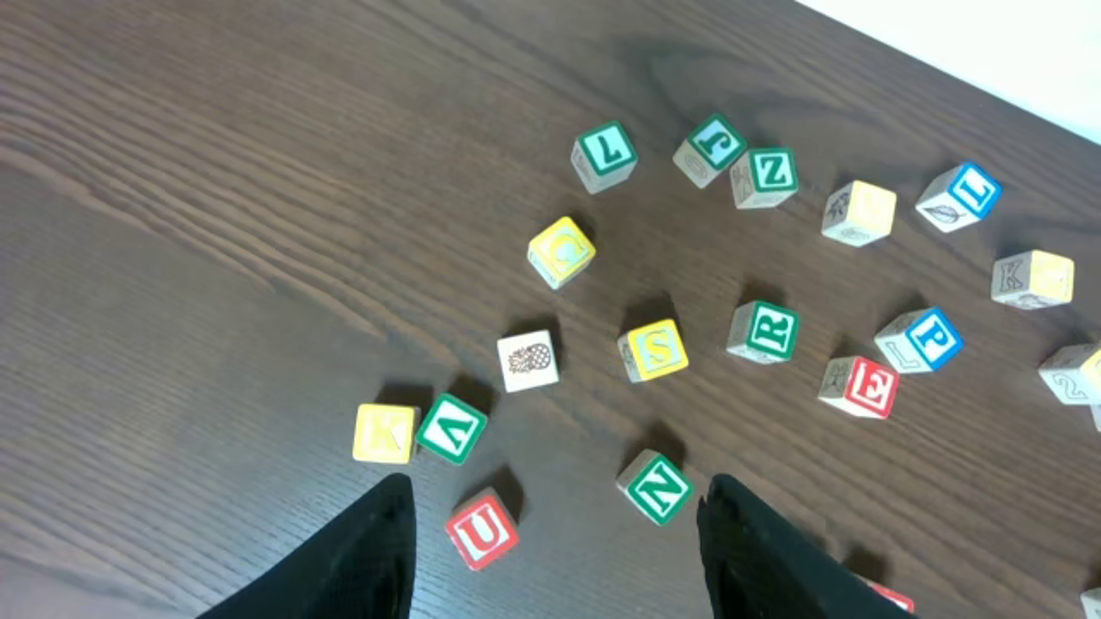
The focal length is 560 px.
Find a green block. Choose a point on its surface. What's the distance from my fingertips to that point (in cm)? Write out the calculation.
Where the fingertips would meet: at (549, 507), depth ≈ 9.5 cm
Green block: at (453, 427), depth ≈ 30.9 cm
Forward = object depth - fingertip depth = 30.9 - 9.5 = 21.4 cm
Right of the fingertips ≈ -5.5 cm
Down from the fingertips ≈ 3.1 cm
Straight-line distance = sqrt(forward^2 + right^2 + down^2) = sqrt(21.4^2 + (-5.5)^2 + 3.1^2) = 22.3 cm
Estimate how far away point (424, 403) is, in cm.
33.9
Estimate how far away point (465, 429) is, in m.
0.310
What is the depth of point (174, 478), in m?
0.319
